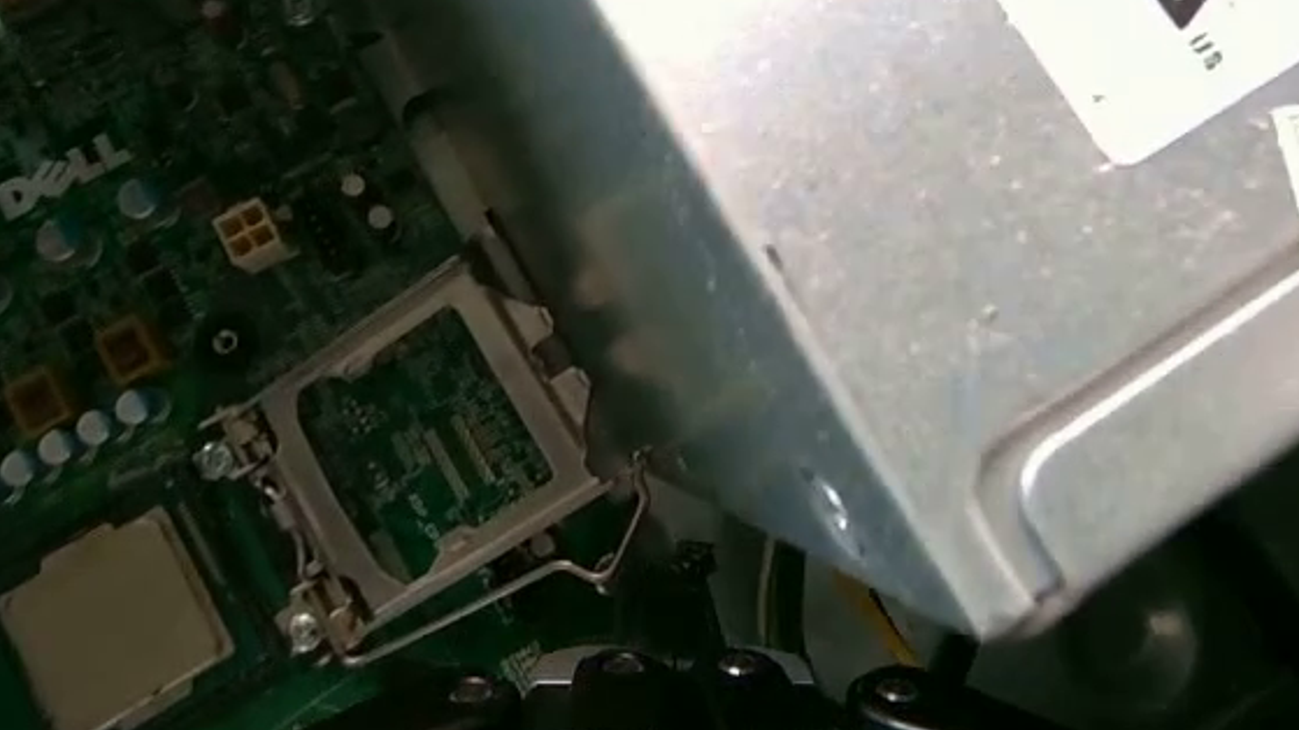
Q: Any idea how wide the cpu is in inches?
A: 1.3 in.
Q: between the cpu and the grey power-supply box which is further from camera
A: The cpu.
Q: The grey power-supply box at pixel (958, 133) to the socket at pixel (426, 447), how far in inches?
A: 5.9 in.
